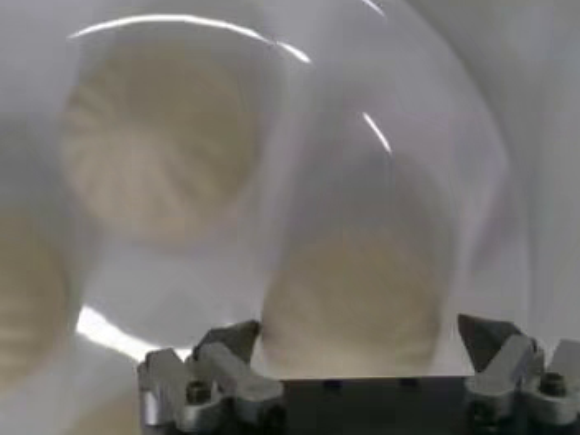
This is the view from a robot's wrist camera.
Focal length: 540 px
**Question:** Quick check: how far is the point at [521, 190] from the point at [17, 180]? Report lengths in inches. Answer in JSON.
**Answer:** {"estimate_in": 9.1}

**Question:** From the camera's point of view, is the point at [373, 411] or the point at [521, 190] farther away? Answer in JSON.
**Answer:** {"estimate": "point at [521, 190]"}

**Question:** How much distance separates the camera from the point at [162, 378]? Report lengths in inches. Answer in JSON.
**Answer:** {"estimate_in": 6.4}

